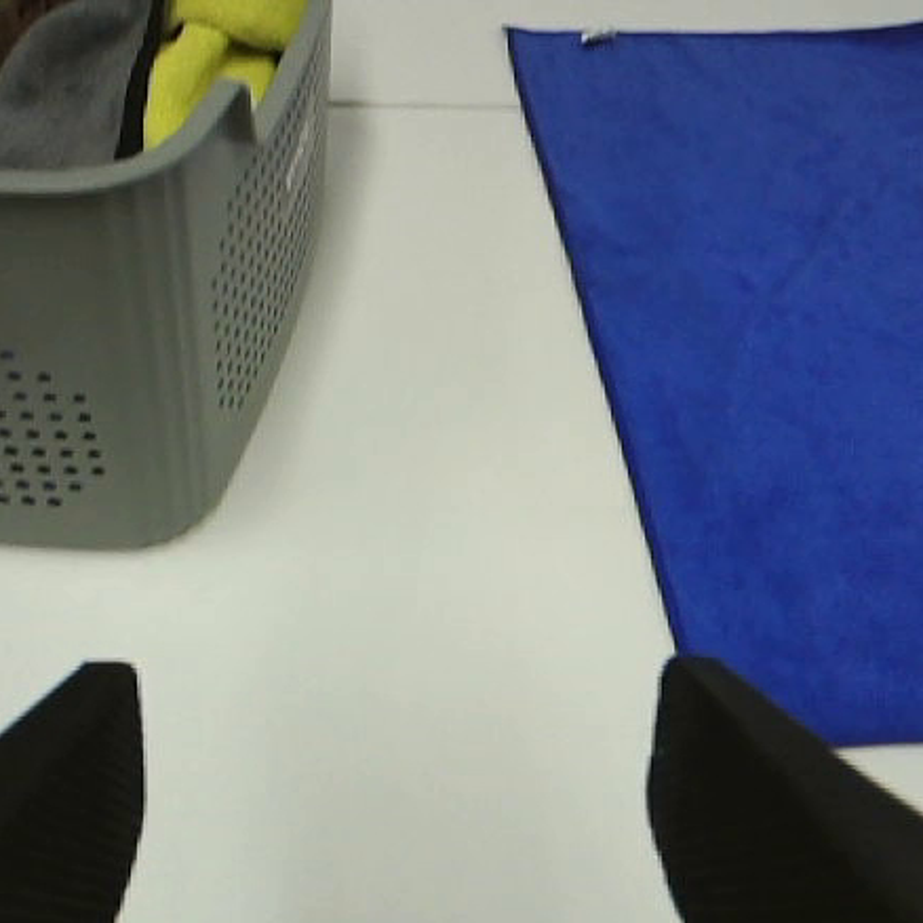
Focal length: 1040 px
Distance from the claw tips to the grey cloth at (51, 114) is estimated at 0.427 metres.
